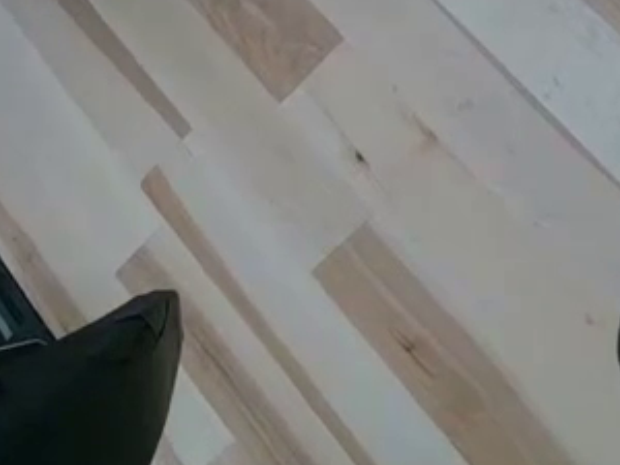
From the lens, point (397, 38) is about 32.2 cm away.
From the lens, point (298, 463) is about 34.0 cm away.
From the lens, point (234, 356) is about 35.2 cm away.
